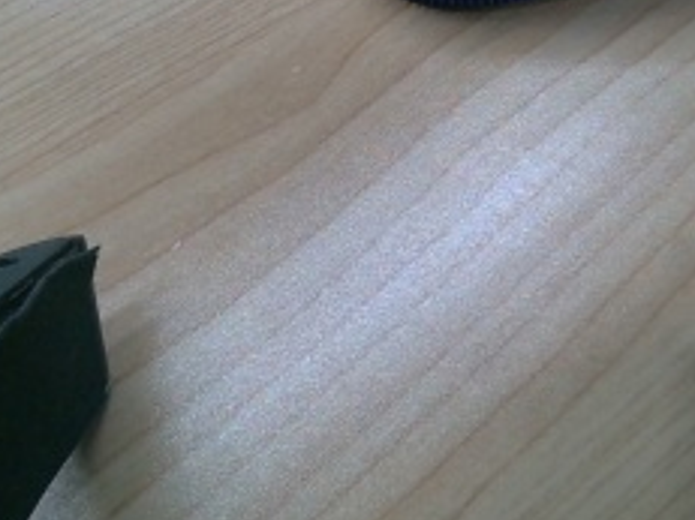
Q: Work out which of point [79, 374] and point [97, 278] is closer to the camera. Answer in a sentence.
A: Point [79, 374] is closer to the camera.
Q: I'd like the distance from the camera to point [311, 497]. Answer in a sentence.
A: Its depth is about 9cm.
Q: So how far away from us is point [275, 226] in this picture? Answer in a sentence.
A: It's roughly 11cm from the lens.
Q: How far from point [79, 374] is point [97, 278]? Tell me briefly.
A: Roughly 3cm.
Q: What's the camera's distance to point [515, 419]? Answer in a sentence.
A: The camera is 9cm from point [515, 419].
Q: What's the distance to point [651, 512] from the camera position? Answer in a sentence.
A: Its depth is about 9cm.
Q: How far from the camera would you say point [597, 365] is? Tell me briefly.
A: Maybe 10cm.
